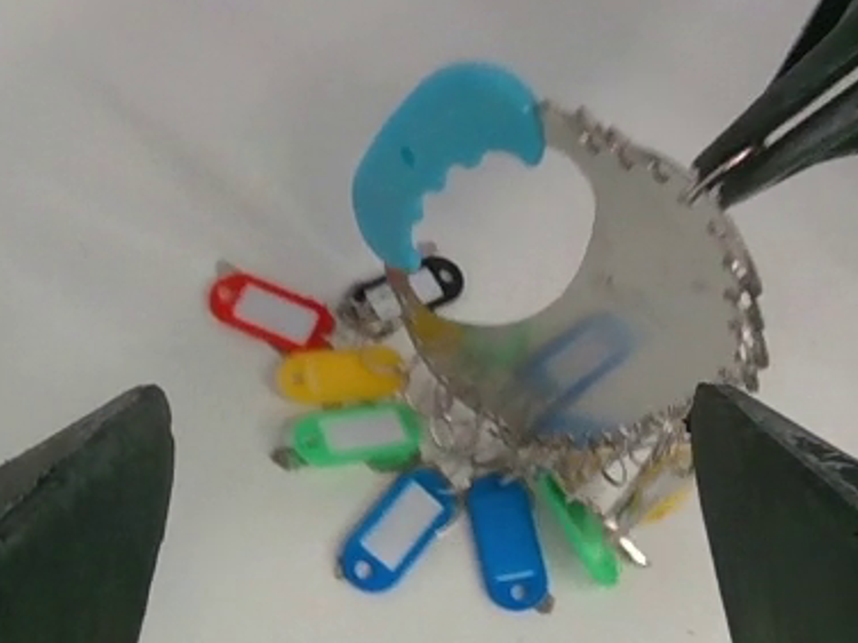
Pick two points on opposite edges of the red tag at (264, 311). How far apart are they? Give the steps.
True size ≈ 4.8 cm
Endpoints: (212, 291), (329, 337)
Size in the image = √((329 - 212)² + (337 - 291)²) = 126 px
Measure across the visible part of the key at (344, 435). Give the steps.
True size ≈ 4.7 cm
Endpoints: (288, 437), (421, 434)
Size in the image = √((421 - 288)² + (437 - 434)²) = 133 px
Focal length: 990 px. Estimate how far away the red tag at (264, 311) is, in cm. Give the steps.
Distance from the camera = focal length × true size / size in the image = 990 × 4.8 / 126 = 37.7 cm
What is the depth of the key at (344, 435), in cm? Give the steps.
Distance from the camera = focal length × true size / size in the image = 990 × 4.7 / 133 = 35.0 cm
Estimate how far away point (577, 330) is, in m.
0.273
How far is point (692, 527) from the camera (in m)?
0.367
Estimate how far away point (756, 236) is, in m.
0.451
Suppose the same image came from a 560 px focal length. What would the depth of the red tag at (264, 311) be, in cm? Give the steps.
Distance from the camera = focal length × true size / size in the image = 560 × 4.8 / 126 = 21.3 cm
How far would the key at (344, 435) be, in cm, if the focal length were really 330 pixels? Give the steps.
Distance from the camera = focal length × true size / size in the image = 330 × 4.7 / 133 = 11.7 cm
